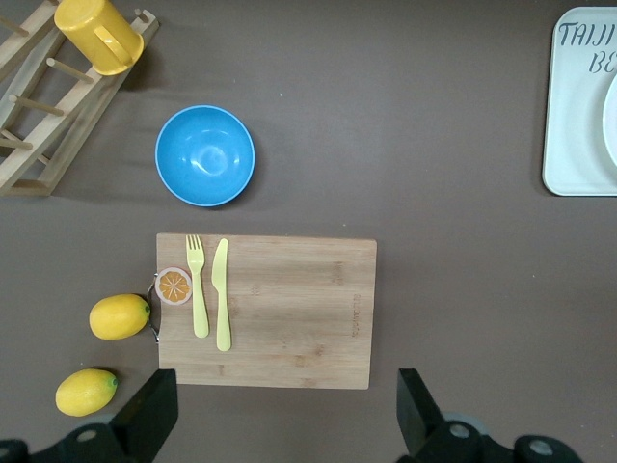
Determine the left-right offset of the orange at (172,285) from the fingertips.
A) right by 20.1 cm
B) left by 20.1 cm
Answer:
B)
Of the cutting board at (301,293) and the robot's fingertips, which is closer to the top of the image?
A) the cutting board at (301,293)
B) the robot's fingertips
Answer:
A)
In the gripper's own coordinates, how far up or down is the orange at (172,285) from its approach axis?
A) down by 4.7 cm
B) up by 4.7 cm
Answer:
A)
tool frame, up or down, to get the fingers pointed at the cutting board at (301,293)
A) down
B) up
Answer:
A)
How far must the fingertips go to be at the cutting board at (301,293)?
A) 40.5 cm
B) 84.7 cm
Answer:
A)
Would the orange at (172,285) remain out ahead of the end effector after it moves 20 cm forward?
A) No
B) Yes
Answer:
B)
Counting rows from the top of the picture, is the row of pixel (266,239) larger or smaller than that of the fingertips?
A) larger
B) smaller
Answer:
B)
